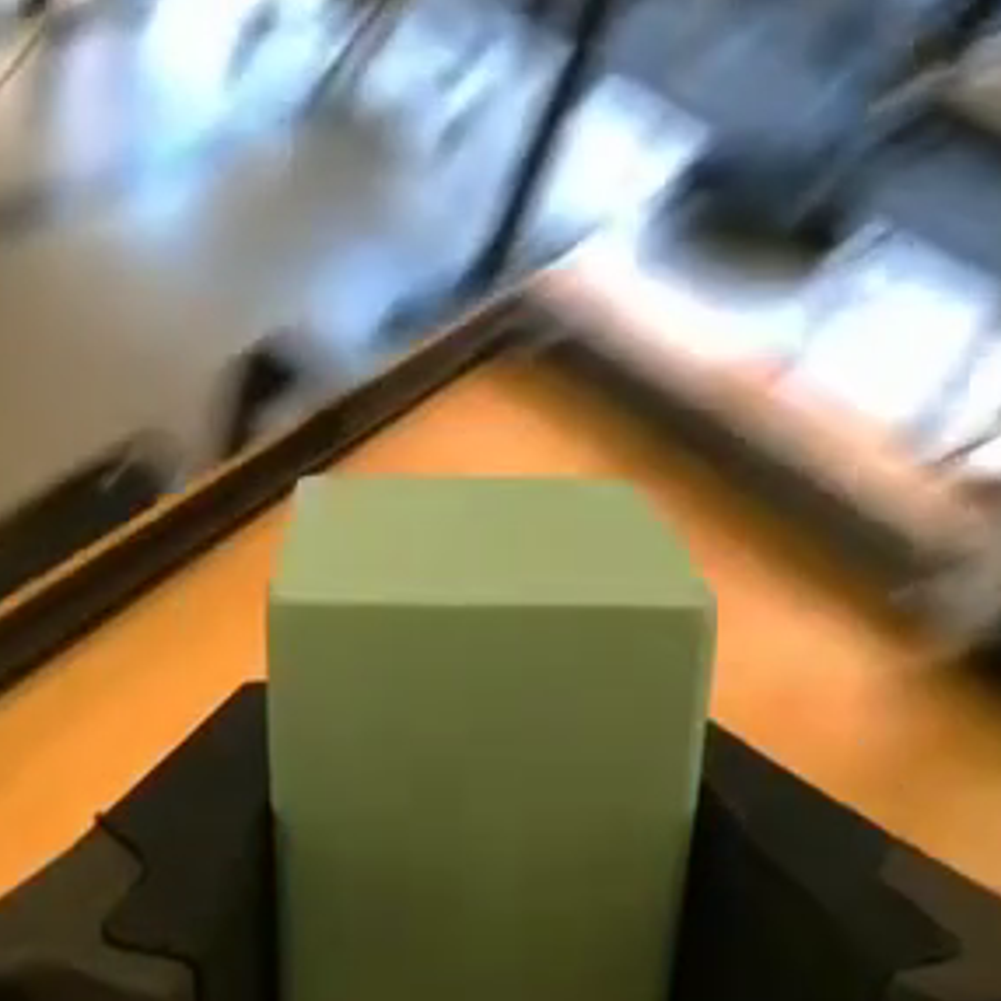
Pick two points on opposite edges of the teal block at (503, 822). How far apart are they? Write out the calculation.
Actual size: about 2.9 cm
Edges: (278, 822), (691, 822)
Size in the image = 691 - 278 = 413 px
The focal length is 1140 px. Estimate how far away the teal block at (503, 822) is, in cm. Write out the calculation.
Depth = focal length * actual size / size in the image = 1140 * 2.9 / 413 = 8.0 cm
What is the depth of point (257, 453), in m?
0.580
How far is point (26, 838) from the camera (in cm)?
42.0
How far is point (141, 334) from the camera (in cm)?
213.6
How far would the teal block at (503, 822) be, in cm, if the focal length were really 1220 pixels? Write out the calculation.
Depth = focal length * actual size / size in the image = 1220 * 2.9 / 413 = 8.6 cm
